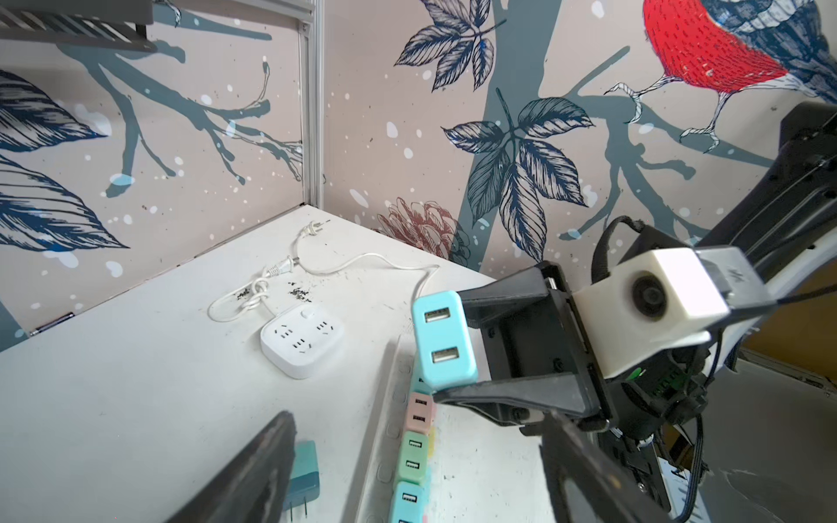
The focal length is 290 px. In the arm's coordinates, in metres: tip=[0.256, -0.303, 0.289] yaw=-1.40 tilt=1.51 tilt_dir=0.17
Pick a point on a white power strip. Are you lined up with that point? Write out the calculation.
White power strip: pixel (301, 336)
Where the gripper would land if lowered straight down: below the picture
Error right in the picture: about -0.129 m
Error up in the picture: about 0.256 m
Picture right, in the arm's axes = (cos(yaw), sin(yaw)) = (cos(-1.40), sin(-1.40)) = (0.170, -0.985)
Picture up, in the arm's axes = (-sin(yaw), cos(yaw)) = (0.985, 0.170)
Move = error right * picture right + error up * picture up = -0.129 * (0.170, -0.985) + 0.256 * (0.985, 0.170) = (0.230, 0.171) m
Goal = tip + move = (0.256, -0.303) + (0.230, 0.171) = (0.486, -0.132) m
Distance to move = sqrt(0.230^2 + 0.171^2) = 0.287 m
Lined up (within 0.02 m)? 0.287 >= 0.02, so no
